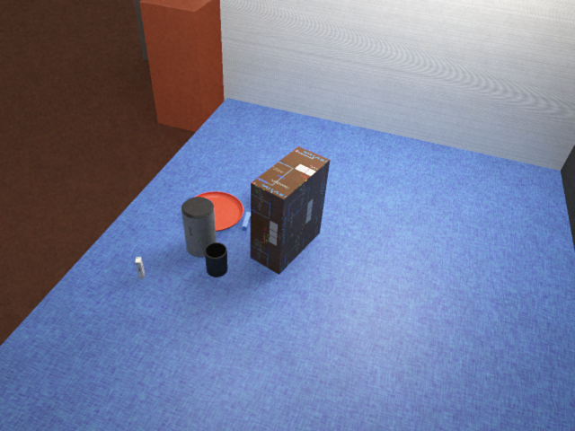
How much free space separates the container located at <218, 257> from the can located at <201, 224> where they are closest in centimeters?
1.8 centimeters
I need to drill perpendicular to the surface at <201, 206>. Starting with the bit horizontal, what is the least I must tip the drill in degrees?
90°
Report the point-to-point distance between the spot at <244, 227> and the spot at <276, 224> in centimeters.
18.7 centimeters
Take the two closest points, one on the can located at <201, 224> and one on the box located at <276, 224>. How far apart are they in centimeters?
7.9 centimeters
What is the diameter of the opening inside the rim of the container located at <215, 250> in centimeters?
4.1 centimeters
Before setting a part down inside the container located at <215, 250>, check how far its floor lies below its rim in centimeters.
5.6 centimeters
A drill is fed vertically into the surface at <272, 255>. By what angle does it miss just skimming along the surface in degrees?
0°
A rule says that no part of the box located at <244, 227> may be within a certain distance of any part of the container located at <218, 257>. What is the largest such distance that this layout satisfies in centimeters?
10.5 centimeters
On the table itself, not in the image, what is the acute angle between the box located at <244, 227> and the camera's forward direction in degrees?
5°
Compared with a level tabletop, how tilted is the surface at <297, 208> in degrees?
90°
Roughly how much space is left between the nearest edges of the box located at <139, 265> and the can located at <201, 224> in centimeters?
10.0 centimeters
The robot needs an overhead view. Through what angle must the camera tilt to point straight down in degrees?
48°
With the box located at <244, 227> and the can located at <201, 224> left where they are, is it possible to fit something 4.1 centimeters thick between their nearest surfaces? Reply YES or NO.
YES
